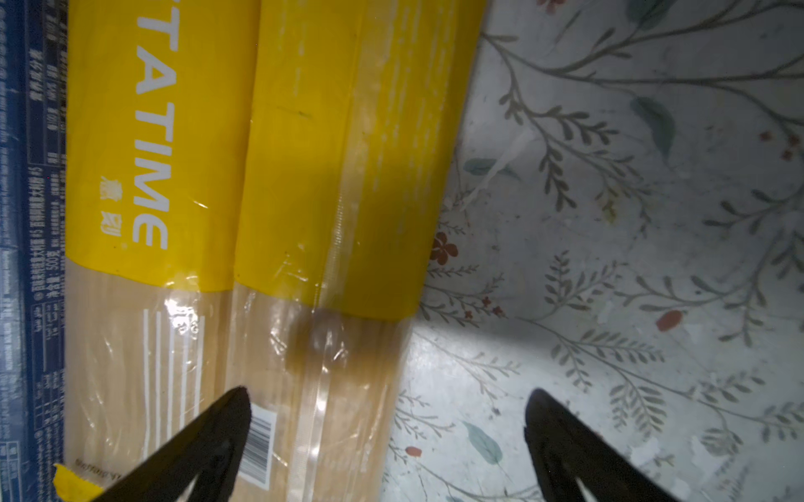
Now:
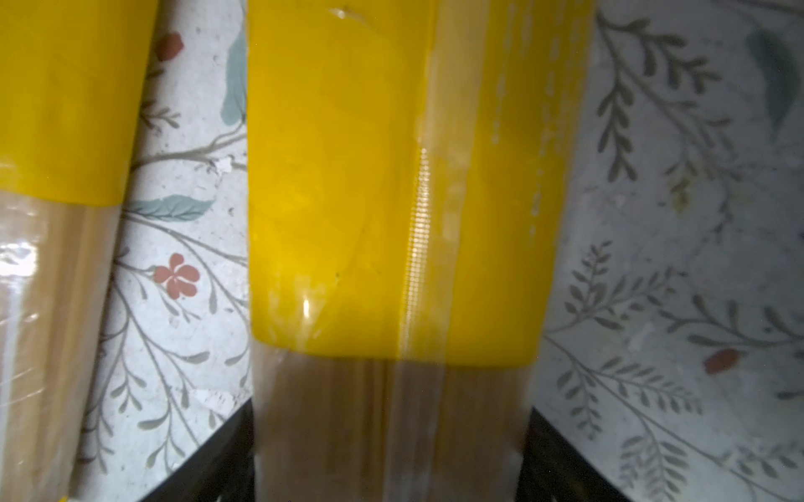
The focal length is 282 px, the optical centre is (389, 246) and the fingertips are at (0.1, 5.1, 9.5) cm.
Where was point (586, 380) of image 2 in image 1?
[572, 349]
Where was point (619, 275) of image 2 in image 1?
[579, 272]
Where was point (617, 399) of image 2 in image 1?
[598, 359]
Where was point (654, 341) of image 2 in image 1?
[615, 314]
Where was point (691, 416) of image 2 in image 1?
[657, 364]
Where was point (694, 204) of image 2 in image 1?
[620, 215]
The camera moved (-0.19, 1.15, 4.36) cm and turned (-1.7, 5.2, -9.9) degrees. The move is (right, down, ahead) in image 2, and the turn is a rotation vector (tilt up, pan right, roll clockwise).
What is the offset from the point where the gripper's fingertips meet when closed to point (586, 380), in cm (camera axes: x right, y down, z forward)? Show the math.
In image 1: (572, 349)
Lens distortion: small
Corrected for the turn = (572, 349) rotated by (1.7, -5.2, 9.9) degrees = (518, 361)
Parallax in x = 518 - 586 = -68 px
Pixels from centre = 518 - 389 = 129 px
Depth = (focal length · move right - pixels from centre · move ahead) / parallax = (282 · (-0.19) - 129 · 4.36) / (-68) = (-53.58 - 562.44) / (-68) = -616.02 / (-68) = 9.1 cm
Right of the camera ≈ 6.4 cm
Down from the camera ≈ 4.0 cm
Offset = (right, down, depth) - fingertips = (6.4, 4.0, 9.1) - (0.1, 5.1, 9.5) = (6.3, -1.1, -0.4) cm
Between the fingers? no
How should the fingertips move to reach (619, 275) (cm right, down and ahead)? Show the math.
In image 1: (579, 272)
Lens distortion: small
Corrected for the turn = (579, 272) rotated by (1.7, -5.2, 9.9) degrees = (537, 291)
Parallax in x = 537 - 619 = -82 px
Pixels from centre = 537 - 389 = 148 px
Depth = (focal length · move right - pixels from centre · move ahead) / parallax = (282 · (-0.19) - 148 · 4.36) / (-82) = (-53.58 - 645.28) / (-82) = -698.86 / (-82) = 8.5 cm
Right of the camera = (x - centre x) · depth / focal length = (619 - 389) · 8.5 / 282 = 6.9 cm
Down from the camera = (y - centre y) · depth / focal length = (275 - 246) · 8.5 / 282 = 0.9 cm
Offset = (right, down, depth) - fingertips = (6.9, 0.9, 8.5) - (0.1, 5.1, 9.5) = (6.8, -4.2, -1.0) cm
Between the fingers? no
